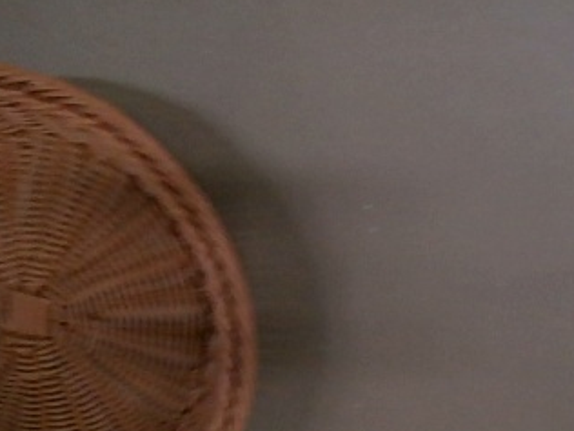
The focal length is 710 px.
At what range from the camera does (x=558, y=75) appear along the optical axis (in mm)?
382

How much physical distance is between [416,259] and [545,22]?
150 millimetres

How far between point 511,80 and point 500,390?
0.608ft

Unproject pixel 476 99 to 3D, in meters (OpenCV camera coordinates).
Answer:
(0.107, -0.065, 0.393)

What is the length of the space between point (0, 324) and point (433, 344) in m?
0.271

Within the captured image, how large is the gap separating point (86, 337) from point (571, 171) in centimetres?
31.0

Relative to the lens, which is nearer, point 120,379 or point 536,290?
point 536,290

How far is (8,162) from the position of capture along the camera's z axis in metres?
0.443

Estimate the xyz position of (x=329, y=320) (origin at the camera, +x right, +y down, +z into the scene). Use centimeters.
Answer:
(2.7, 6.5, 43.2)

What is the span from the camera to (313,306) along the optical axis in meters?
0.433

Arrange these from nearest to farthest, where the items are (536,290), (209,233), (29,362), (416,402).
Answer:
(209,233), (536,290), (416,402), (29,362)

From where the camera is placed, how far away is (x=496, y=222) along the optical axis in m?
0.401

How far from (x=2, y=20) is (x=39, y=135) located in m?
0.070

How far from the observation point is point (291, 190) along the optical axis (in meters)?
0.424

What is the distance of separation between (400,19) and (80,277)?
0.793 feet

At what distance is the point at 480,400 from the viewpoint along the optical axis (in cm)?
42.1

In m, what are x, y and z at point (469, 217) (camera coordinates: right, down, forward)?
(0.107, 0.001, 0.404)

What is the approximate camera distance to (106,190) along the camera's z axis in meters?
0.432

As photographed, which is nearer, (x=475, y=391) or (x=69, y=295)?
(x=475, y=391)

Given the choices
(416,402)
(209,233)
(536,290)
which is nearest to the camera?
(209,233)

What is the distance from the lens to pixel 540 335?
0.406m

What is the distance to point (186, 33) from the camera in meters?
0.422

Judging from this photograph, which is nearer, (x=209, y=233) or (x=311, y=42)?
(x=209, y=233)
